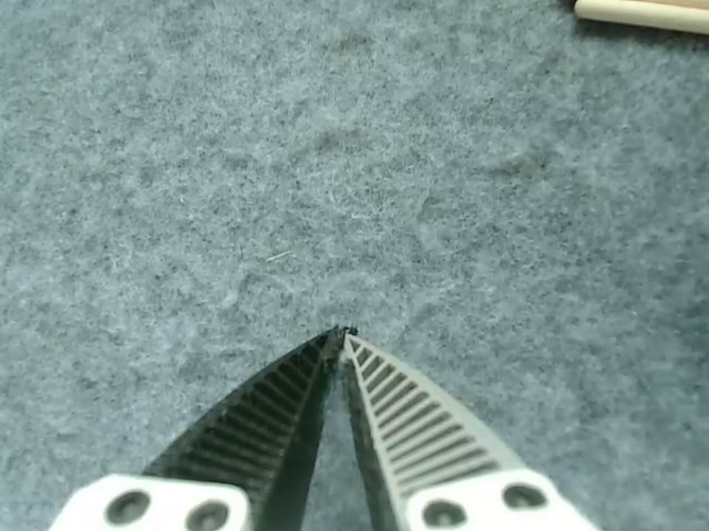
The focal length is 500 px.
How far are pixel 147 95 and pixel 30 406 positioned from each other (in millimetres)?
103

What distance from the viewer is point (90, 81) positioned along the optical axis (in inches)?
6.43

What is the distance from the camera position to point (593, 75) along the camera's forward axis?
5.36 inches

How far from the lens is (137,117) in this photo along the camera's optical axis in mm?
159

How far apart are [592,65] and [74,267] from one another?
0.162 meters

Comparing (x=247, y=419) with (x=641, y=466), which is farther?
(x=641, y=466)

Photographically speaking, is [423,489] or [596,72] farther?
[596,72]

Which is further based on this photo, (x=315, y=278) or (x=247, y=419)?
(x=315, y=278)

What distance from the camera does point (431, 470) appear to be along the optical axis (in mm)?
82

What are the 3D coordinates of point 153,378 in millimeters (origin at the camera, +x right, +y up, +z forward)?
(-59, -33, 147)

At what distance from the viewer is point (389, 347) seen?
137 millimetres

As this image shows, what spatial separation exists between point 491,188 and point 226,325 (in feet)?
0.277

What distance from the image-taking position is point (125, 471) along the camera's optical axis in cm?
14.6

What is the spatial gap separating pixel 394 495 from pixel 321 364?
0.041 metres

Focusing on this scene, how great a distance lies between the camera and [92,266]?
6.11 inches

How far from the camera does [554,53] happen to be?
139 mm

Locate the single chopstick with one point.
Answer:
(643, 14)

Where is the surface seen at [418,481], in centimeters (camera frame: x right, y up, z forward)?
(1.0, -3.4, 8.0)
